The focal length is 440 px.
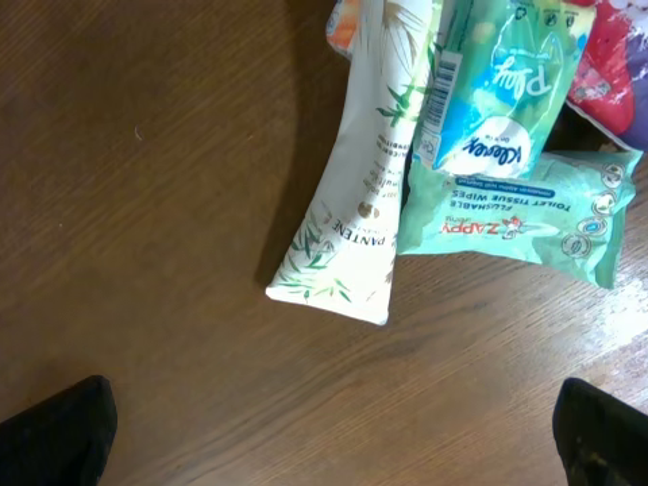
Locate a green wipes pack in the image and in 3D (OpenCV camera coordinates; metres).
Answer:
(516,223), at (0.105, -0.011, 0.236)

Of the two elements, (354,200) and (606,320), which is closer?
(354,200)

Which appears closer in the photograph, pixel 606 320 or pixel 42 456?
pixel 42 456

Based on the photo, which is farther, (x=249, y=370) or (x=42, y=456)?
(x=249, y=370)

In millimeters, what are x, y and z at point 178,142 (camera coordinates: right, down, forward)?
(-87, -61, 265)

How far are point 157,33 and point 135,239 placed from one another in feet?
0.408

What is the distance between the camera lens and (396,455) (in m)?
0.303

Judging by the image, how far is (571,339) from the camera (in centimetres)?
27.8

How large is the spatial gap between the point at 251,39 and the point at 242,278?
0.143m

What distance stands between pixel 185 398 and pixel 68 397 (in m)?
0.238

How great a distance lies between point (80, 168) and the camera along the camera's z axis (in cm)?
27.2

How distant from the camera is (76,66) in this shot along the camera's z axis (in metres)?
0.259

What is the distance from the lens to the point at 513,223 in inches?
9.31

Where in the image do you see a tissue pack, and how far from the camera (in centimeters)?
(496, 81), 18.0 centimeters

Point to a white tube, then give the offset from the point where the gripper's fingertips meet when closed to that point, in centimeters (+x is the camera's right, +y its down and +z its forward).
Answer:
[354,177], offset (1.5, -6.8, 13.0)

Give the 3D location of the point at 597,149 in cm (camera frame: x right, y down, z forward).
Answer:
(15.8, -5.4, 24.9)

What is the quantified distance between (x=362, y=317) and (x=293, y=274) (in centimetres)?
5.3

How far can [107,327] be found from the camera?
294mm

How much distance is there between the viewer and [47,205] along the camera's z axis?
10.95 inches

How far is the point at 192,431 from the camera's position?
1.006ft
